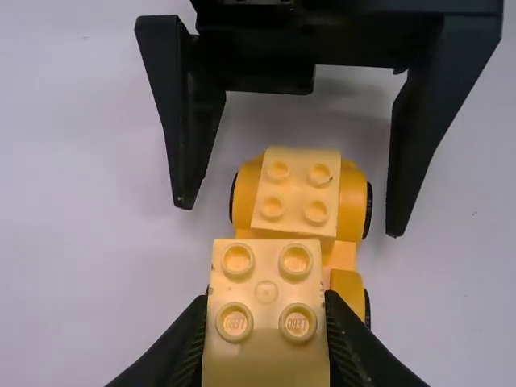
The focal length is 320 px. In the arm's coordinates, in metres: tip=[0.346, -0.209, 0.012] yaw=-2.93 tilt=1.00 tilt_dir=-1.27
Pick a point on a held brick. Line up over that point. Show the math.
Held brick: at (267, 322)
Spot straight below the gripper: (266, 310)
Error right in the image ≈ 0.002 m
Error up in the image ≈ -0.006 m
Image right, in the arm's axes = (cos(yaw), sin(yaw)) = (cos(-2.93), sin(-2.93)) = (-0.978, -0.210)
Image up, in the arm's axes = (-sin(yaw), cos(yaw)) = (0.210, -0.978)
Move = error right × image right + error up × image up = 0.002 × (-0.978, -0.210) + (-0.006) × (0.210, -0.978) = (-0.003, 0.005) m
New position = tip + move = (0.346, -0.209) + (-0.003, 0.005) = (0.343, -0.204) m
Distance to move = √((-0.003)² + 0.005²) = 0.006 m
Lined up to begin with (within 0.02 m)? 0.006 < 0.02, so yes
